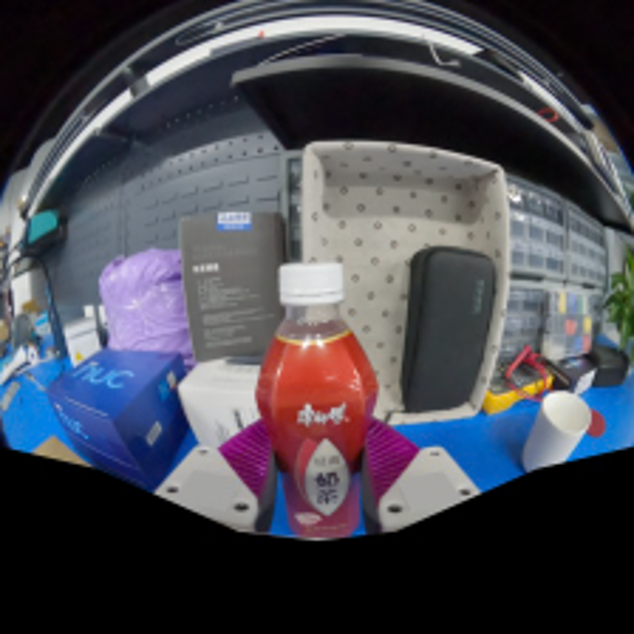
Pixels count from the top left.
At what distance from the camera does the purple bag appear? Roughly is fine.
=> 31 cm
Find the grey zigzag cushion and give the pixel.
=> I don't see a grey zigzag cushion.
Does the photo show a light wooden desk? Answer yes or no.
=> no
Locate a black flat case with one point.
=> [448, 324]
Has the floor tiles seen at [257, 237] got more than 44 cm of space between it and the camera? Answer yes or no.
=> This photo doesn't show any floor tiles.
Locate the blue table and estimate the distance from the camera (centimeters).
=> [488, 454], 22 cm
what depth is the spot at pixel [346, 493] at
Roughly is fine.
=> 12 cm
